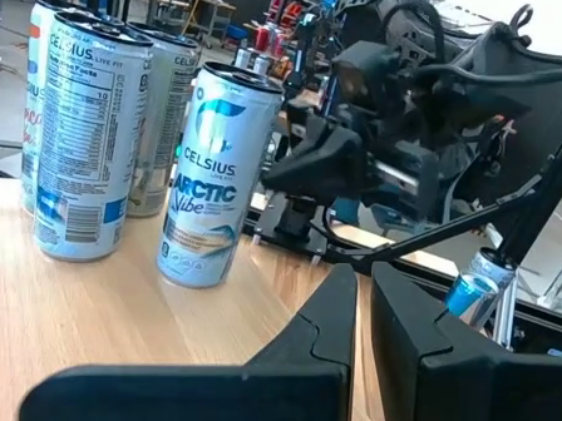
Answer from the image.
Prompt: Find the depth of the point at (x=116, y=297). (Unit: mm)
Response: From the lens, the point at (x=116, y=297) is about 282 millimeters away.

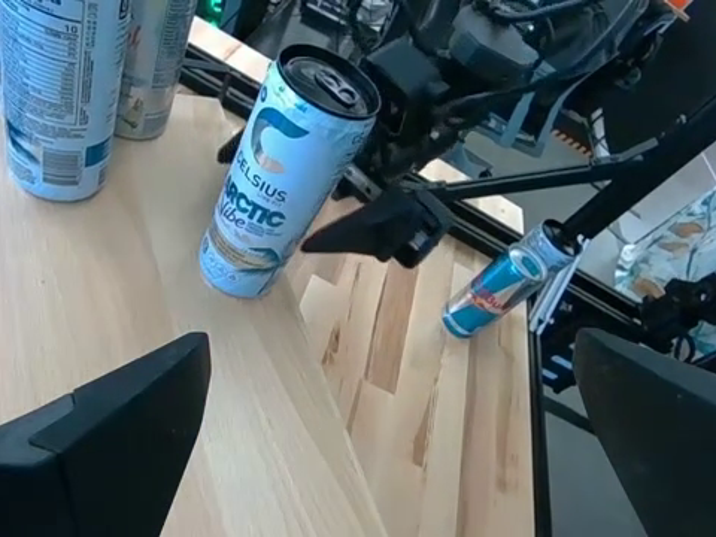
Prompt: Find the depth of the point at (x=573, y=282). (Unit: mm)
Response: From the lens, the point at (x=573, y=282) is about 798 millimeters away.

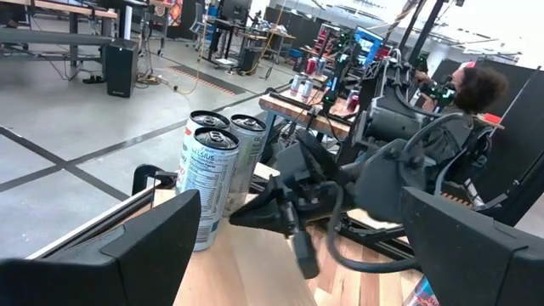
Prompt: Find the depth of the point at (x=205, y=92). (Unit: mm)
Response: From the lens, the point at (x=205, y=92) is about 4390 millimeters away.

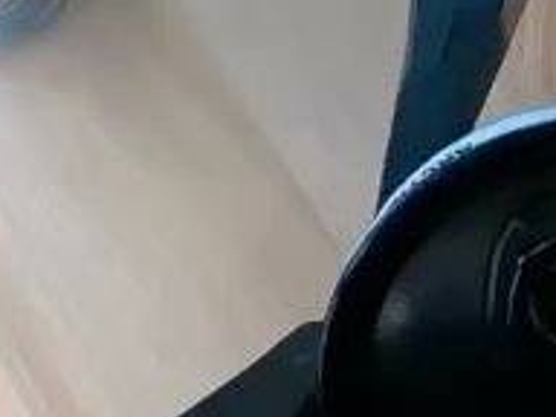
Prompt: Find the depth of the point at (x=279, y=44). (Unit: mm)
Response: From the lens, the point at (x=279, y=44) is about 334 millimeters away.

